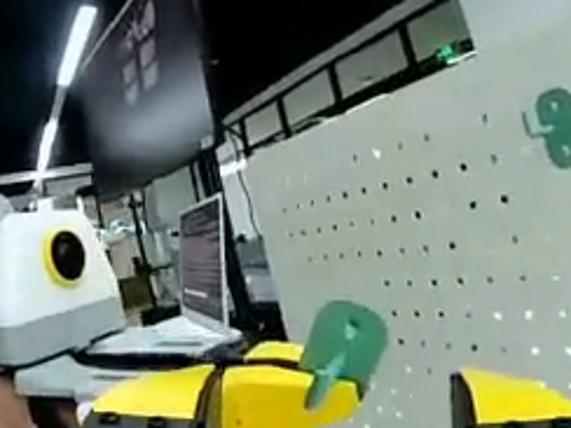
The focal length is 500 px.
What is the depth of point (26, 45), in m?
3.201
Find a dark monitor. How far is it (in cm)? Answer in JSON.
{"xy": [202, 256], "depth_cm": 93.5}
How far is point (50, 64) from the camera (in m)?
3.566
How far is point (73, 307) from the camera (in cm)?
18.8
